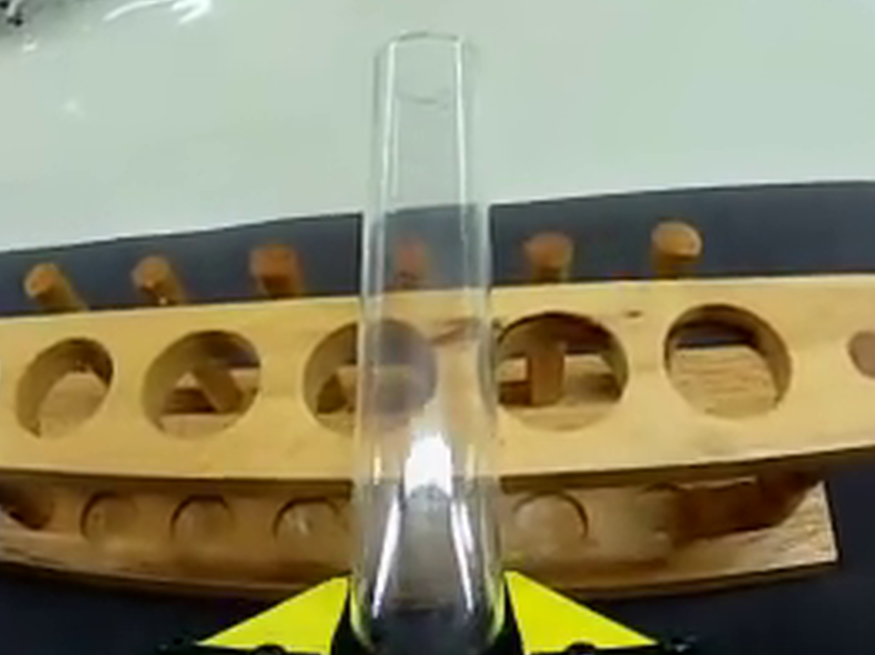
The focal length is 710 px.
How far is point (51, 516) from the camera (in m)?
0.18
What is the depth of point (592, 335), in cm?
11.7
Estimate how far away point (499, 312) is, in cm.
10.9
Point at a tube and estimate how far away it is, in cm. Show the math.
Position in the image: (429, 583)
Edges: (352, 591), (502, 591)
Size in the image = 502 - 352 = 150 px
True size ≈ 2.1 cm
Distance = focal length * true size / size in the image = 710 * 2.1 / 150 = 9.9 cm
